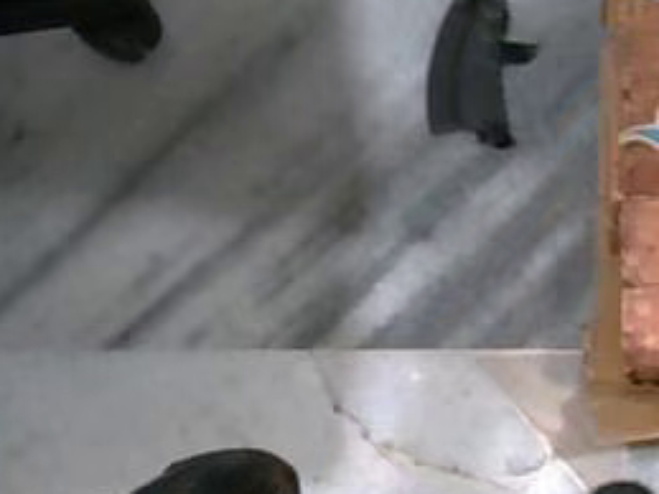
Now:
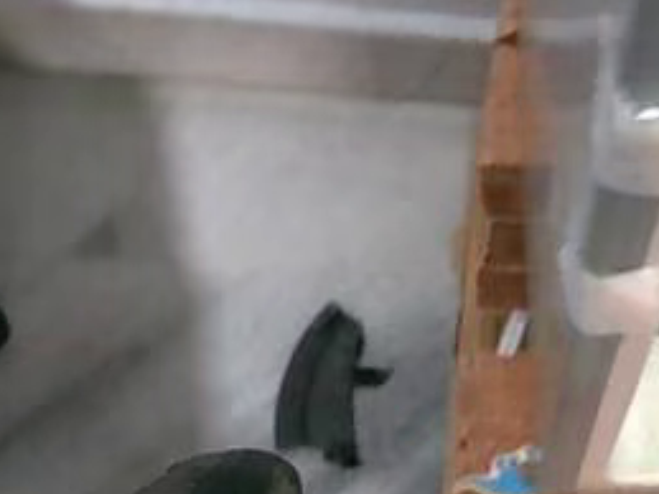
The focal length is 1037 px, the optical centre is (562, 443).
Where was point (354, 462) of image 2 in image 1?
[508, 141]
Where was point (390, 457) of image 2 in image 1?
[543, 134]
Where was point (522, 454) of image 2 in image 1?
out of view
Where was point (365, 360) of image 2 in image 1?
[511, 35]
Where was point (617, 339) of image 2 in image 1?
out of view
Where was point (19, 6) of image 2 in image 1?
out of view
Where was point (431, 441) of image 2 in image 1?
[583, 116]
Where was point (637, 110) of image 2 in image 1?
out of view
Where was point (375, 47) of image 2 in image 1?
out of view
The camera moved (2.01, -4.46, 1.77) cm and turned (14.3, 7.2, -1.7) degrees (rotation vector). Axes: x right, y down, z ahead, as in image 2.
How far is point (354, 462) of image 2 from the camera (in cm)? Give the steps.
Same point in image 1: (508, 141)
Lens distortion: small
With the camera's turn undone = (508, 141) rotated by (-14.3, -7.2, 1.7) degrees = (385, 403)
Parallax in y = 403 - 462 = -59 px
Pixels from centre = 403 - 443 = -40 px
Depth = (focal length * move down - pixels from centre * move ahead) / parallax = (1037 * (-4.46) - (-40) * 1.77) / (-59) = (-4625.02 - (-70.8)) / (-59) = -4554.22 / (-59) = 77.2 cm
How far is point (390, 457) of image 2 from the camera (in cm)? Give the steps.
Same point in image 1: (543, 134)
Lens distortion: small
With the camera's turn undone = (543, 134) rotated by (-14.3, -7.2, 1.7) degrees = (420, 398)
Parallax in y = 398 - 457 = -59 px
Pixels from centre = 398 - 443 = -45 px
Depth = (focal length * move down - pixels from centre * move ahead) / parallax = (1037 * (-4.46) - (-45) * 1.77) / (-59) = (-4625.02 - (-79.65)) / (-59) = -4545.37 / (-59) = 77.0 cm
